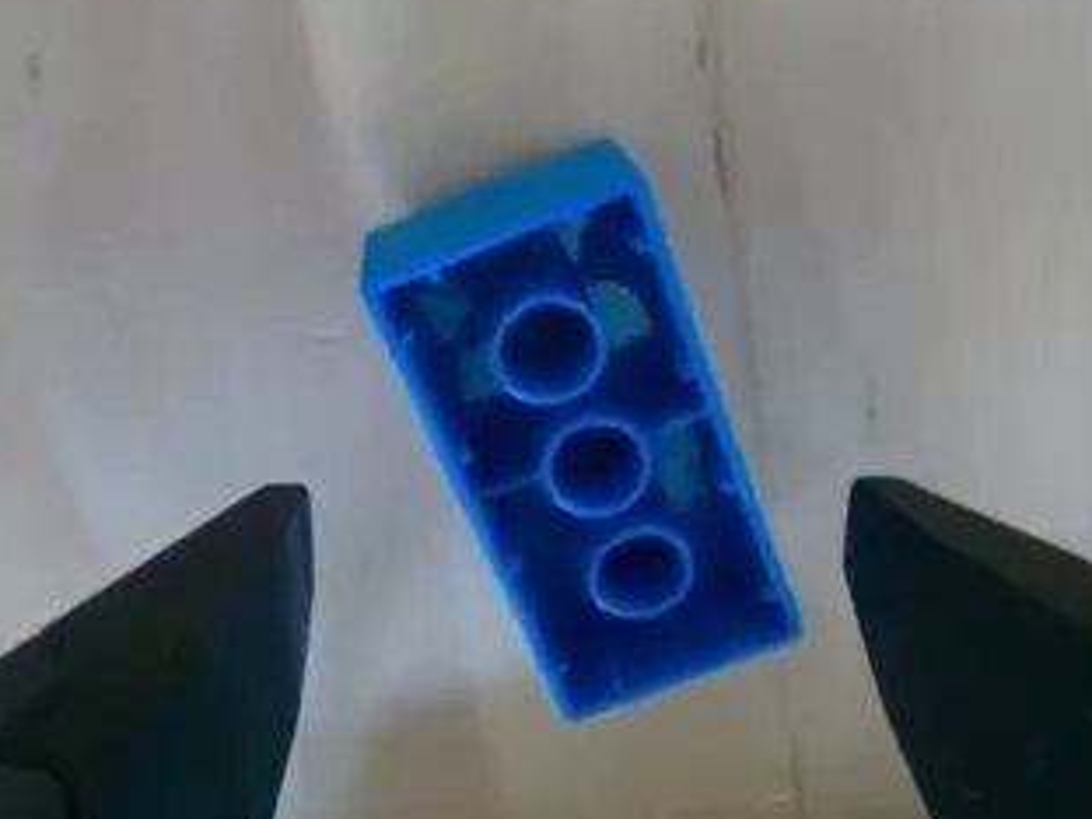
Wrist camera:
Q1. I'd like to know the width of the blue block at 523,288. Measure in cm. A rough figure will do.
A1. 3 cm, roughly.

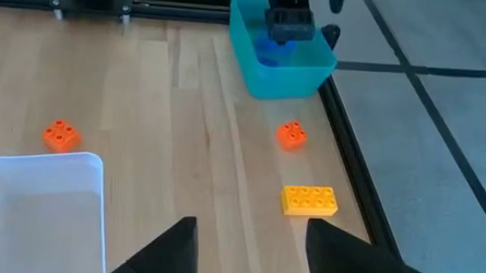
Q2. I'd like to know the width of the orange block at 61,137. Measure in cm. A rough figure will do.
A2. 4 cm, roughly.

